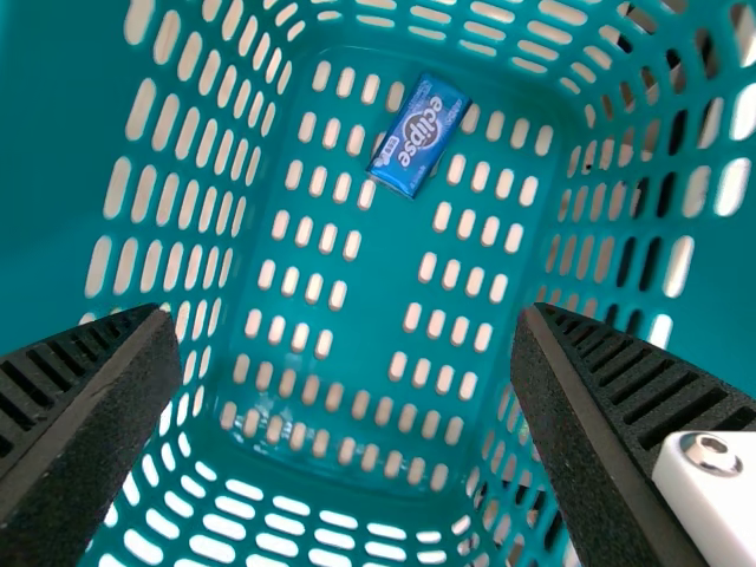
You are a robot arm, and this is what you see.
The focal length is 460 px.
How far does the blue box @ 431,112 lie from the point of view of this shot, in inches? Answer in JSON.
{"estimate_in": 12.0}
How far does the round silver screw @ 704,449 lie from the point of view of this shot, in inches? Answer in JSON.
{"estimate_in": 2.4}
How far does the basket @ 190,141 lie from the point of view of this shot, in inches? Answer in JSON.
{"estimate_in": 9.0}
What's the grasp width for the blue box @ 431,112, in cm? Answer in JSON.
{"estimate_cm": 3.8}
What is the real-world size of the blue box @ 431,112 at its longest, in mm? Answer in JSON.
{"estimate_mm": 78}
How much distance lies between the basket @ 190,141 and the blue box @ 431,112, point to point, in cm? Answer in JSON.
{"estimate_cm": 15.6}
